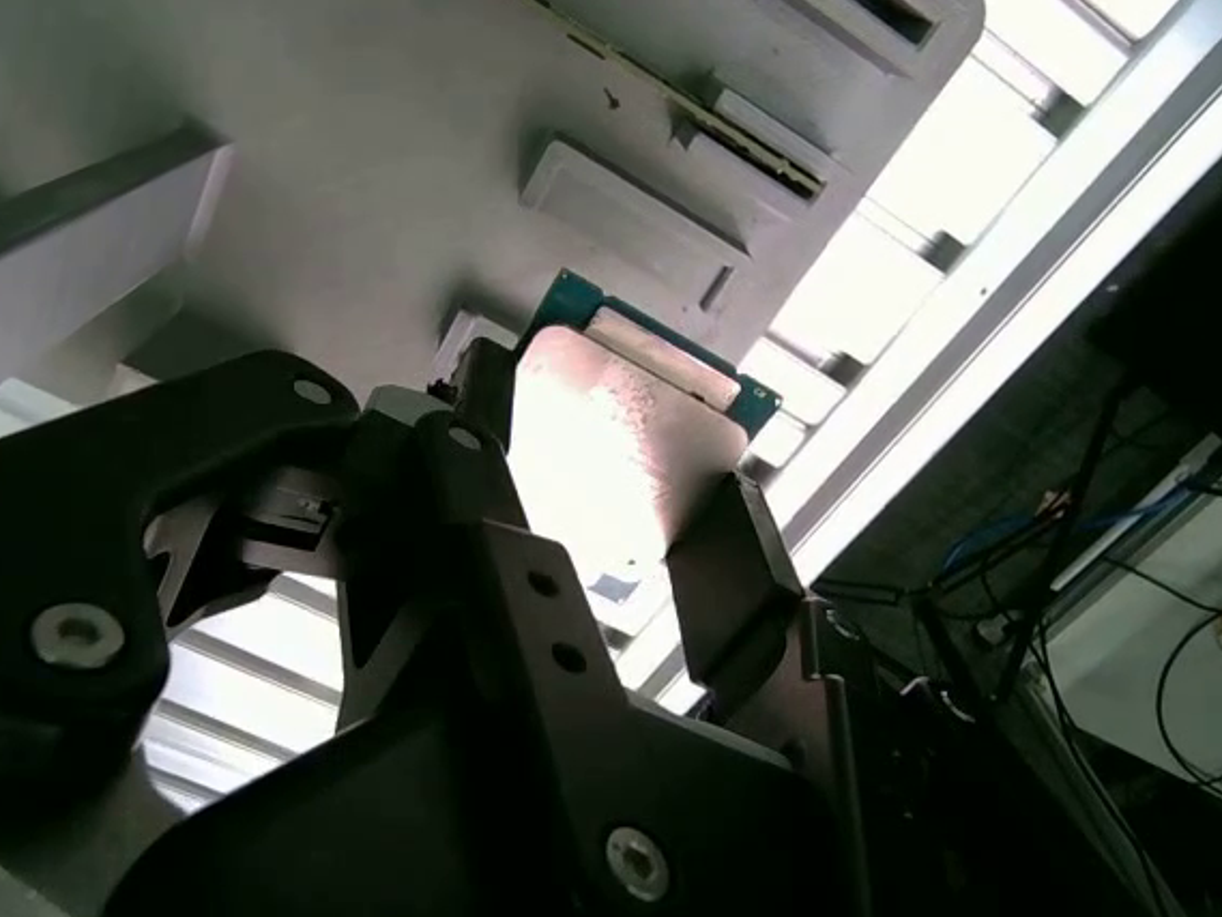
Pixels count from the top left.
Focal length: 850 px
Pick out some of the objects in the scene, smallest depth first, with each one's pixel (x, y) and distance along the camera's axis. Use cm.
- black cable: [1055, 557], 104.3 cm
- blue cable: [993, 531], 121.6 cm

